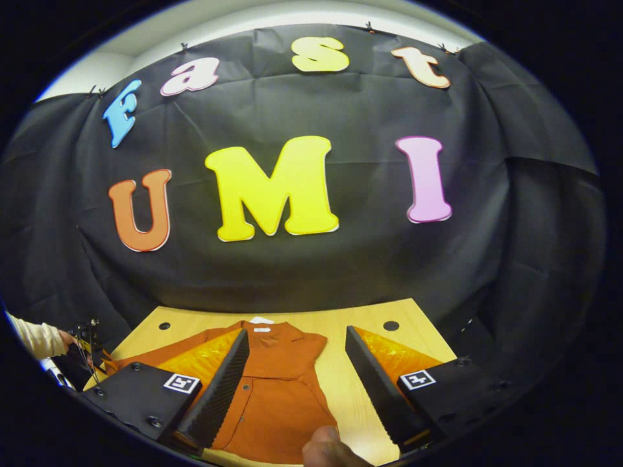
**Question:** camera to the point at column 269, row 240 distance pls
**Answer:** 25.3 inches

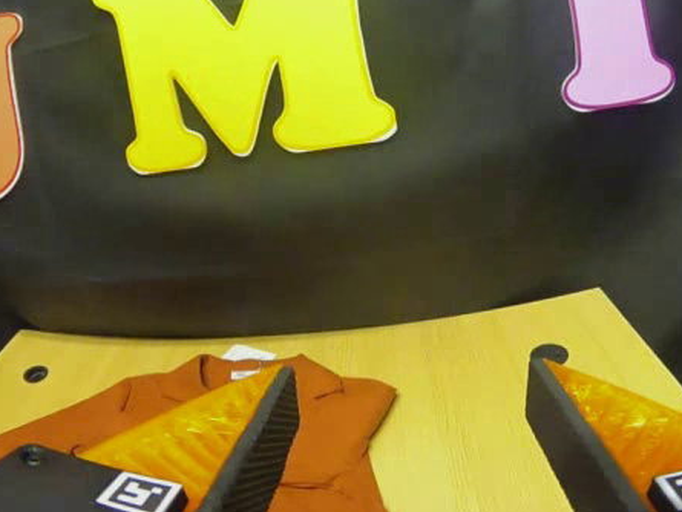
**Question:** camera to the point at column 212, row 63 distance pls
**Answer:** 22.9 inches

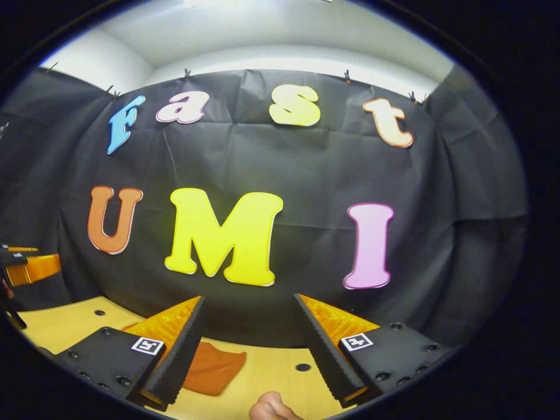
**Question:** camera to the point at column 140, row 214 distance pls
**Answer:** 21.0 inches

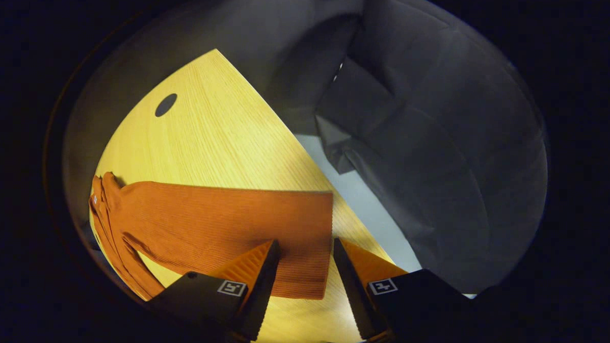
**Question:** camera to the point at column 280, row 219 distance pls
**Answer:** 5.7 inches

